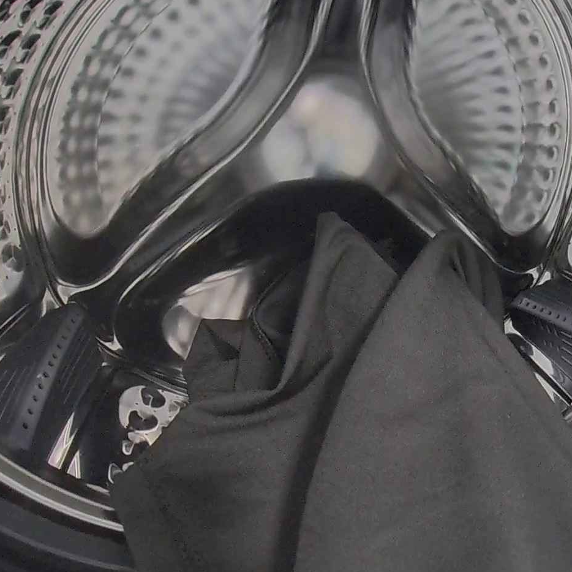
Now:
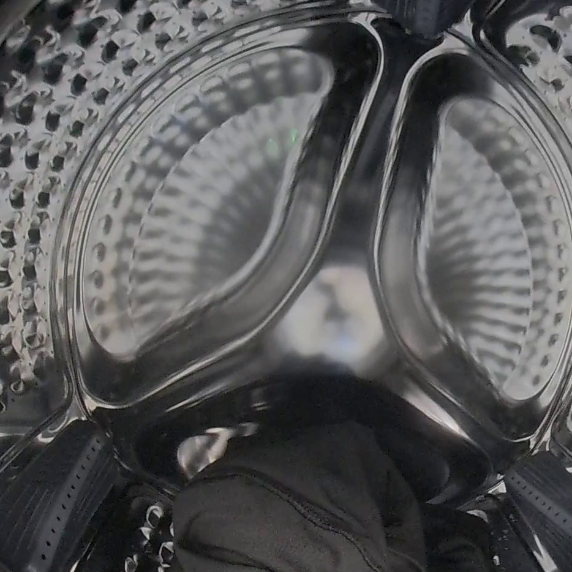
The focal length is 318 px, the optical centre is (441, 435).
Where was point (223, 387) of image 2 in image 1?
[205, 234]
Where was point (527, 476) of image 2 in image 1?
[535, 298]
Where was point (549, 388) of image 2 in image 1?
[548, 220]
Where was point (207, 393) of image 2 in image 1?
[187, 244]
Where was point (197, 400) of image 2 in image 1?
[177, 253]
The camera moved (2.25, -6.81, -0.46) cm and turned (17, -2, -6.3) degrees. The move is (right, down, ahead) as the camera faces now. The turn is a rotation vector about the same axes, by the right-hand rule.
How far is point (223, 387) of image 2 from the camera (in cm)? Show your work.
In image 1: (205, 234)
Lens distortion: too large to triangulate
Depth by eye ≈ 21.0 cm
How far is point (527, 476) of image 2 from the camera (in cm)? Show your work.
In image 1: (535, 298)
Lens distortion: too large to triangulate
Depth by eye ≈ 29.1 cm
